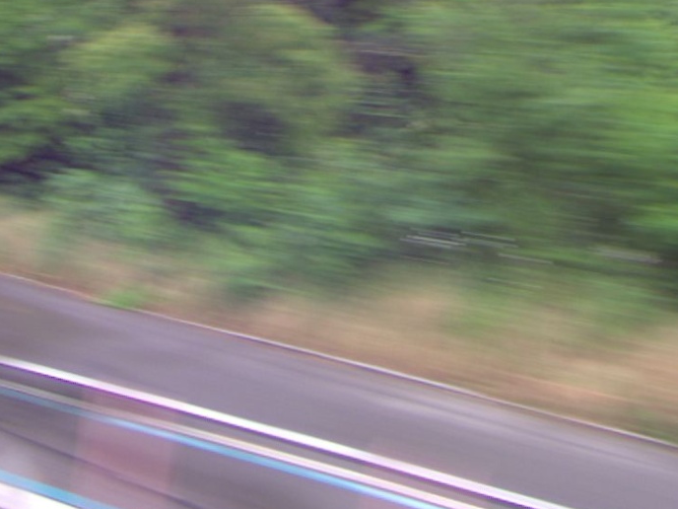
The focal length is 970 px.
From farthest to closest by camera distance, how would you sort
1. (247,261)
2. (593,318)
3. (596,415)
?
(247,261), (593,318), (596,415)

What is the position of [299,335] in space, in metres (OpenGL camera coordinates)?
(-0.36, -0.66, -8.38)

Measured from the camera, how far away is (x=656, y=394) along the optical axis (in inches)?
281

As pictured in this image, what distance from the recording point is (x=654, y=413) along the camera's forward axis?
7015 millimetres

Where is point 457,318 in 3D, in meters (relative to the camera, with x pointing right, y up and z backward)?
(0.91, -0.47, -7.95)

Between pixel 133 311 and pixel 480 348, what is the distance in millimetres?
3225

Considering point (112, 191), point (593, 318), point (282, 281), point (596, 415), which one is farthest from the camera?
point (112, 191)

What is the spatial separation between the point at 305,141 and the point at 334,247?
1.76m

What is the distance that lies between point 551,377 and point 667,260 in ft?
7.05

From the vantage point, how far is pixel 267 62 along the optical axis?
10988mm

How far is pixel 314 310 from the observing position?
8.50 meters

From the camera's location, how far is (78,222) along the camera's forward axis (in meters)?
10.2

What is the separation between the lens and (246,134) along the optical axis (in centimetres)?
1050

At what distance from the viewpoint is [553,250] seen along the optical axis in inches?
317

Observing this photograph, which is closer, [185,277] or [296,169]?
[185,277]

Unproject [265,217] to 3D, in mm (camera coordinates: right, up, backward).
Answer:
(-751, 359, -9887)

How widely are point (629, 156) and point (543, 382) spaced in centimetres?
225

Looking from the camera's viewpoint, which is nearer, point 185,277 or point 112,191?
point 185,277

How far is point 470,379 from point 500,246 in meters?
1.76

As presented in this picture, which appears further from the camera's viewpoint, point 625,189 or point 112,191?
point 112,191

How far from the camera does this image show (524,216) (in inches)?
320

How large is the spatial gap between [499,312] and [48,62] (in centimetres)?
676

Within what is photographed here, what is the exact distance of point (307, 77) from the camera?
425 inches
